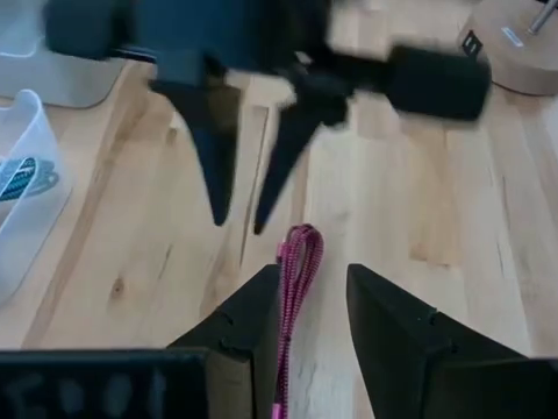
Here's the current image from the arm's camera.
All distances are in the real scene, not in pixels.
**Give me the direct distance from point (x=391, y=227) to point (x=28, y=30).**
~0.413 meters

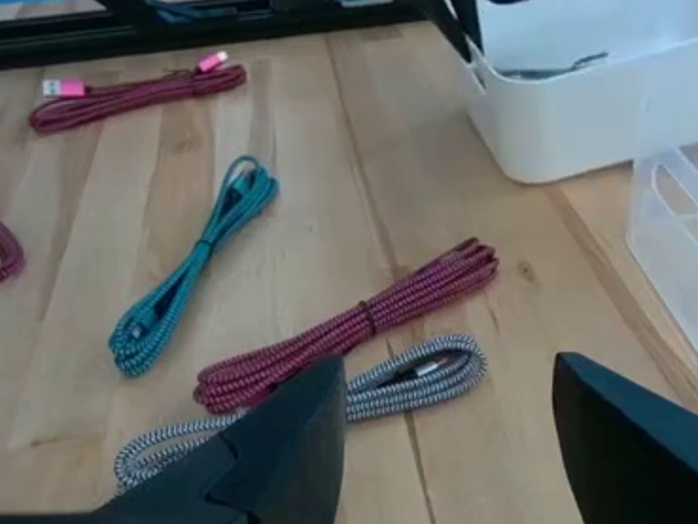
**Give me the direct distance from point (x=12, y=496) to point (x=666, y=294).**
~0.309 meters

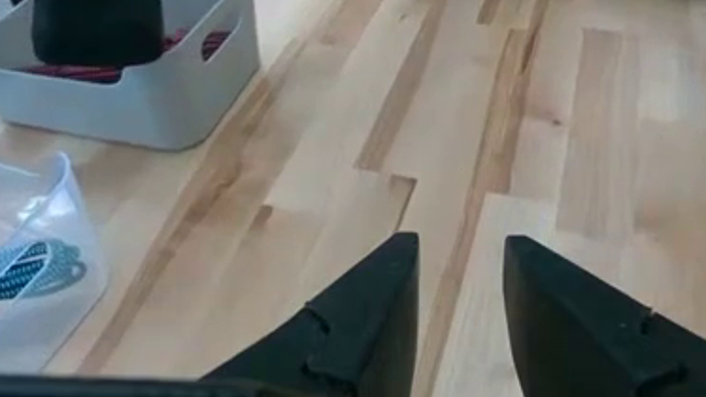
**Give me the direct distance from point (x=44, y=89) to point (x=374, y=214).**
~0.232 meters

